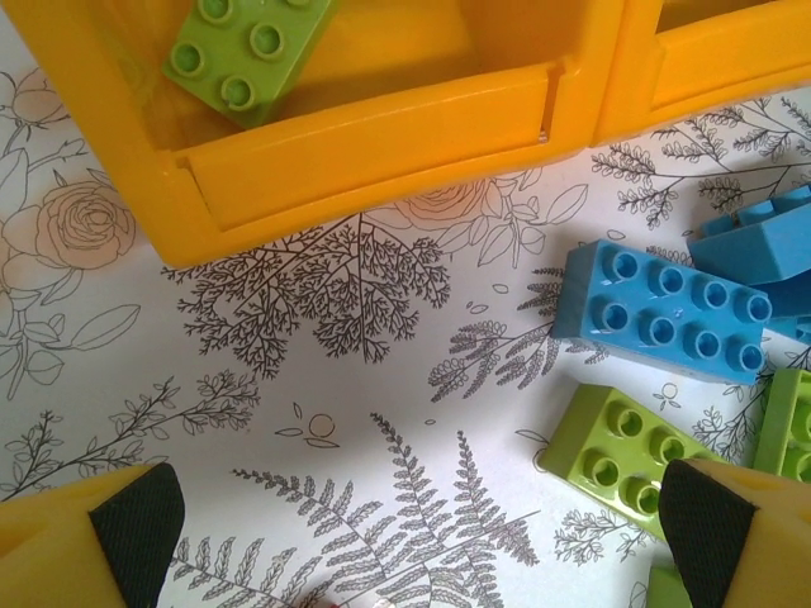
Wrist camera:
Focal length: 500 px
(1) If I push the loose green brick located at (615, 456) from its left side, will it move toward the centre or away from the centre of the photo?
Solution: Away from the centre
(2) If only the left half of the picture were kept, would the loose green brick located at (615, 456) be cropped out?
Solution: Yes
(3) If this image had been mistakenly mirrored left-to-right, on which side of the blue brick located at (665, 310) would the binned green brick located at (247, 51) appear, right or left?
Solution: Right
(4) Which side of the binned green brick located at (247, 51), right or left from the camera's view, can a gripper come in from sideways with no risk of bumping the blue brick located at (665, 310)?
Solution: Left
